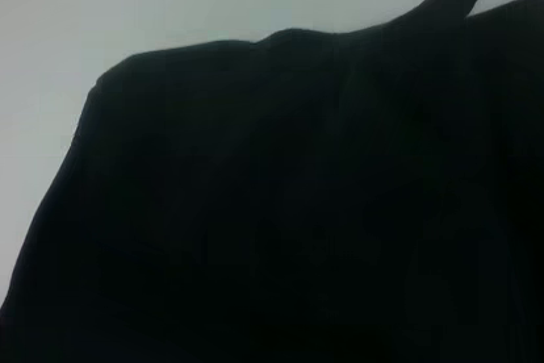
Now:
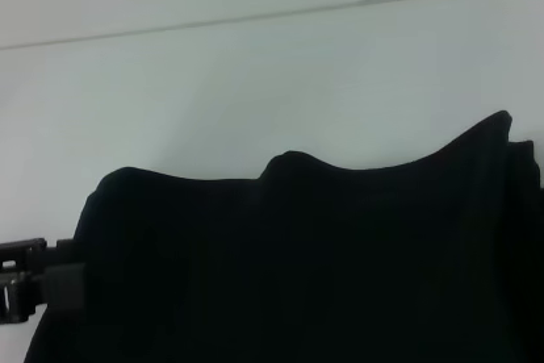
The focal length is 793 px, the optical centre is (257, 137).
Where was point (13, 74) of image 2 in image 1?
[12, 3]
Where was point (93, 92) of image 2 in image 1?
[99, 16]
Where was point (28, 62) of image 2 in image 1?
out of view
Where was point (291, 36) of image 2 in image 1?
out of view
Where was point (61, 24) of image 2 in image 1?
out of view
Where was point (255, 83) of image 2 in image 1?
out of view
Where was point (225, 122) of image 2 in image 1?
[246, 37]
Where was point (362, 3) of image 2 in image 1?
out of view
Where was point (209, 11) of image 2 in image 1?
out of view
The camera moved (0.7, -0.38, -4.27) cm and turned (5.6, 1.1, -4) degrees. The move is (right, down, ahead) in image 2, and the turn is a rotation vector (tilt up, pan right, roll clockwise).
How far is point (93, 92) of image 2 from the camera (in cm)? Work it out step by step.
Same point in image 1: (99, 16)
Lens distortion: small
Corrected for the turn = (99, 16) rotated by (-5.6, -1.1, 4) degrees = (91, 83)
Parallax in y = 83 - 92 = -9 px, too small to triangulate
Depth by eye ≈ 56.3 cm
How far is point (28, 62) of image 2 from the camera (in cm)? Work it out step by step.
Same point in image 1: out of view, so can't triangulate
Depth by eye ≈ 65.6 cm
